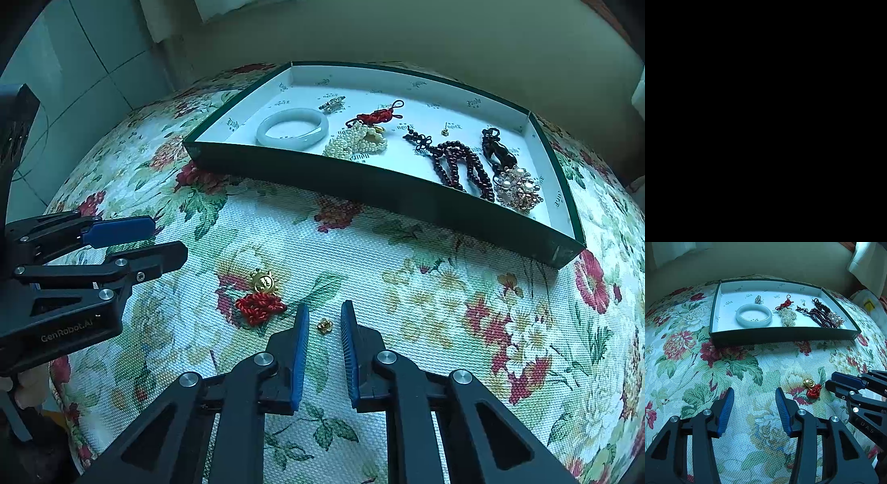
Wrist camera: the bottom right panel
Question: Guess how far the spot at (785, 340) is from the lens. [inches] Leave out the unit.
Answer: 7.3

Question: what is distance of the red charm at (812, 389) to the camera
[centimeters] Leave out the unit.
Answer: 14.6

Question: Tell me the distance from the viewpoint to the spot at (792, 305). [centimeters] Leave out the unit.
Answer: 25.5

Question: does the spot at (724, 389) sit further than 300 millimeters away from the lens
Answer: no

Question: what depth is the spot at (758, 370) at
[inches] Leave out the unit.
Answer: 6.2

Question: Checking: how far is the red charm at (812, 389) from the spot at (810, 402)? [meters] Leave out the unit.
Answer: 0.019

